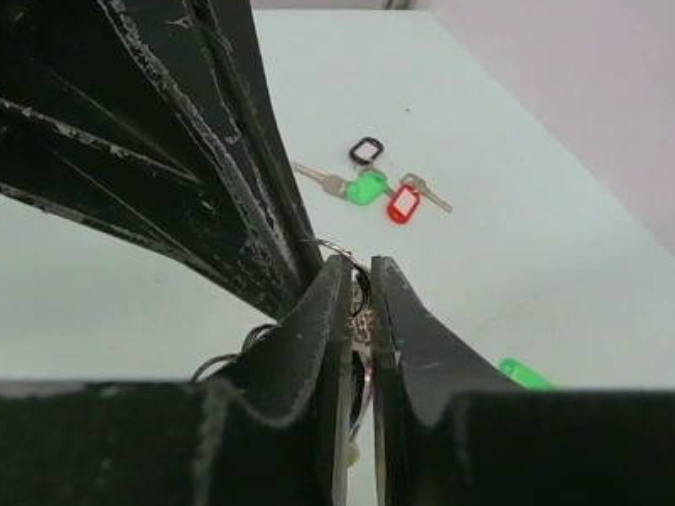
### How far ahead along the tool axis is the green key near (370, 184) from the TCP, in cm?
~28.2 cm.

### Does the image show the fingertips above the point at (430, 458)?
Yes.

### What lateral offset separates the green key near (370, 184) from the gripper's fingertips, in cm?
Right: 0.6 cm.

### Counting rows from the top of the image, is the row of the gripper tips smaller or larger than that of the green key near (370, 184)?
Larger.

